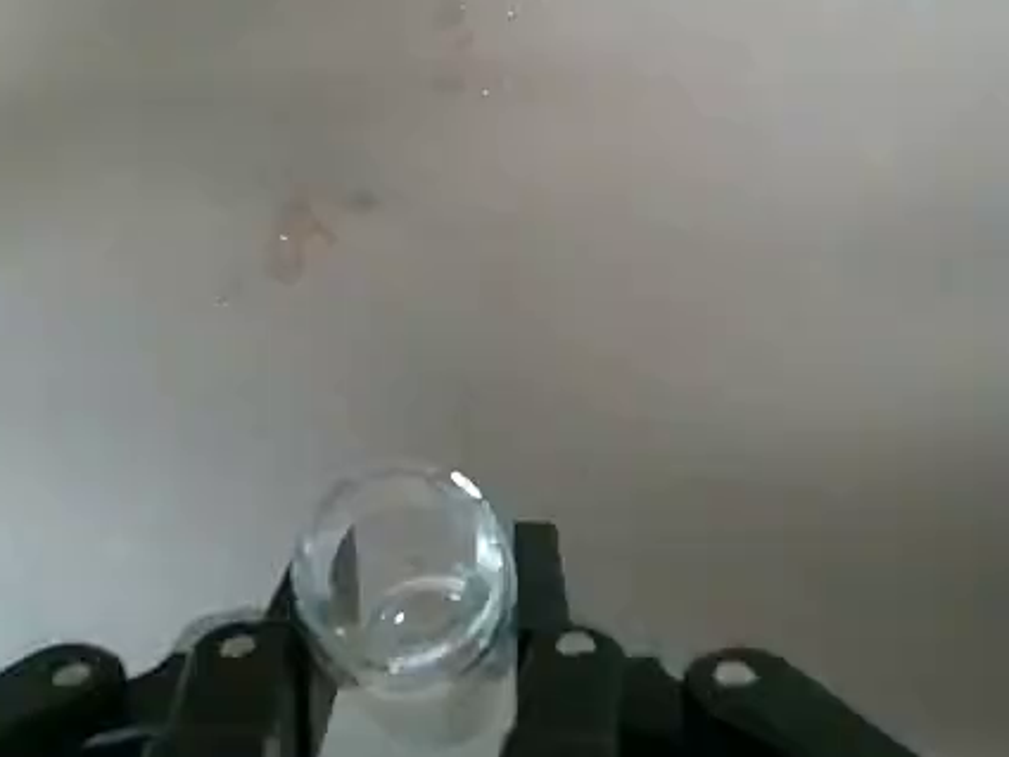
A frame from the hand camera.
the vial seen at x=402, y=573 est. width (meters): 0.030
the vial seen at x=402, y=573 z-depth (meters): 0.130
